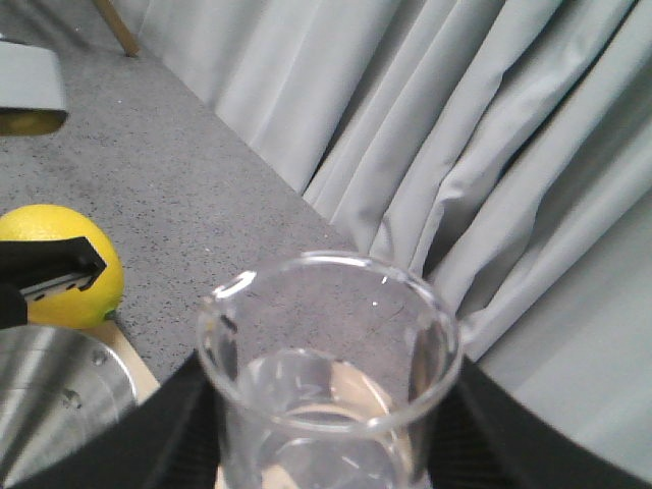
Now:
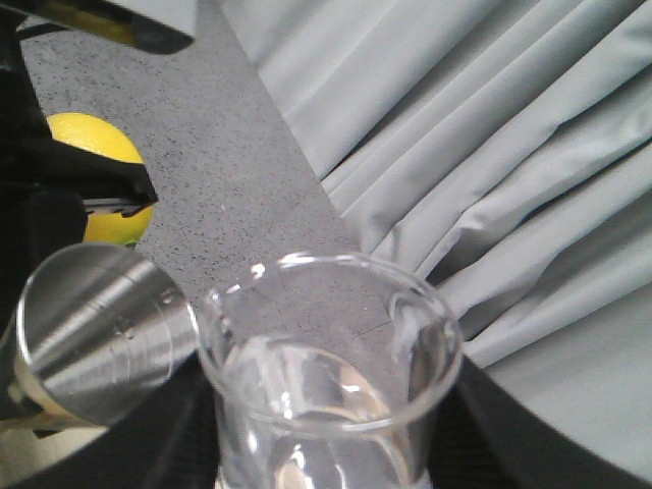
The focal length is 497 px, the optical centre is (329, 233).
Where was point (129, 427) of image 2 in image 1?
on the gripper
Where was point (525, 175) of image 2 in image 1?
[487, 131]
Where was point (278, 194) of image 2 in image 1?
[261, 220]
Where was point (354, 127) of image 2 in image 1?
[317, 135]
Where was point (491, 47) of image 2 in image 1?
[419, 19]
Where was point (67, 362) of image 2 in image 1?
moved
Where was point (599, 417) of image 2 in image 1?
[635, 344]
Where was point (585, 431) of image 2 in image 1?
[626, 362]
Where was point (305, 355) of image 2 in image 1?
moved
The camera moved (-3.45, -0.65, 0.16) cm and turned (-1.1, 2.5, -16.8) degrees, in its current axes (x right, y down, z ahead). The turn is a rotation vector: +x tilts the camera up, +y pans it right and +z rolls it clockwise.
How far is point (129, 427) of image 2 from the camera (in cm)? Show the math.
Match in image 1: it moves with the camera, so can't triangulate
Estimated depth ≈ 7.6 cm
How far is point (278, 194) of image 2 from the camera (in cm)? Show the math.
Match in image 1: (261, 220)
Lens distortion: small
Without the rotation = (261, 220) rotated by (1.1, -2.5, 16.8) degrees = (247, 188)
Disparity in x = 247 − 278 = -31 px
Pixels from centre = 247 − 329 = -82 px
Depth = (focal length × move right − pixels from centre × move ahead) / disparity = (497 × (-3.45) − (-82) × 0.16) / (-31) = (-1714.65 − (-13.12)) / (-31) = -1701.53 / (-31) = 54.9 cm
